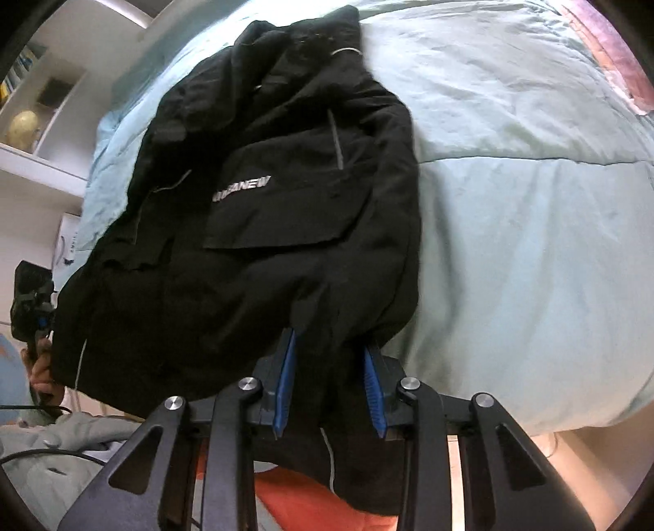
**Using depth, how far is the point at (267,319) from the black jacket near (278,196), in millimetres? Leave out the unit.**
102

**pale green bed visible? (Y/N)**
Y

